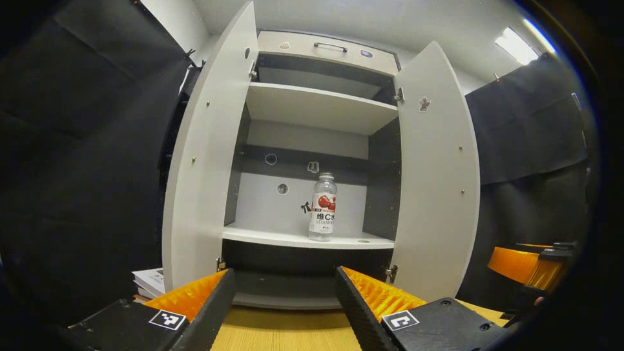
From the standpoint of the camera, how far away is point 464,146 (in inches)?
12.19

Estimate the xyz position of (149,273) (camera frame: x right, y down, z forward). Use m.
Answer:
(-0.521, 0.363, 0.453)

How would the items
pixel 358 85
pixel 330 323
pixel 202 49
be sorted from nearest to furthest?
pixel 330 323, pixel 358 85, pixel 202 49

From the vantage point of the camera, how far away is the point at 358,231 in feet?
2.48

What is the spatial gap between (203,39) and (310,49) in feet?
7.00

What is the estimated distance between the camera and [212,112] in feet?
0.85

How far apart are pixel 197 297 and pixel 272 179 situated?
63.4cm

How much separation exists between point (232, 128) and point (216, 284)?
355mm

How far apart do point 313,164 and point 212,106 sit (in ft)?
1.70

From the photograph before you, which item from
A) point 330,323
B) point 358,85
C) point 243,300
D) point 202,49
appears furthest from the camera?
point 202,49

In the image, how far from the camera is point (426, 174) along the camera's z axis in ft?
1.39

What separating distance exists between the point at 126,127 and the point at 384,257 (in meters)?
1.15

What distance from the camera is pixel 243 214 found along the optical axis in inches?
27.07

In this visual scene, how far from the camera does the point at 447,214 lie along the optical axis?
1.107ft

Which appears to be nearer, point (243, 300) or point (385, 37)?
point (243, 300)

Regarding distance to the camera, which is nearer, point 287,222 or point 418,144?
point 418,144

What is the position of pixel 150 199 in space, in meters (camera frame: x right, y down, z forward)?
(-0.844, 0.140, 0.857)

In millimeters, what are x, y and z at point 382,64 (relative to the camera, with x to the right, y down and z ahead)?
(246, -419, 581)

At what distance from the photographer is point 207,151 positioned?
10.64 inches

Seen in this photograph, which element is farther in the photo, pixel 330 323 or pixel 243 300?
pixel 330 323

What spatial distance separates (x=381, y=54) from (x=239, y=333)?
107.2 cm

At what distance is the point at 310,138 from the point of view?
2.476 feet

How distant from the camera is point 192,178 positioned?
22.3 centimetres
